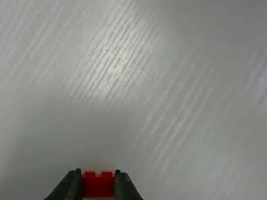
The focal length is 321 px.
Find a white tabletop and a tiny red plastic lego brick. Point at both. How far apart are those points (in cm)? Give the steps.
White tabletop: at (12, 42), depth ≈ 13.9 cm
Tiny red plastic lego brick: at (98, 185), depth ≈ 14.2 cm
Gap in the image plane ≈ 7.3 cm
Depth gap = 14.2 - 13.9 = 0.3 cm
Total distance = √(gap in the image plane² + depth gap²) = √(7.3² + 0.3²) = 7.3 cm
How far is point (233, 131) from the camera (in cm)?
15.2
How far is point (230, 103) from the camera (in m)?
0.15
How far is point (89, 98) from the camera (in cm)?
14.4
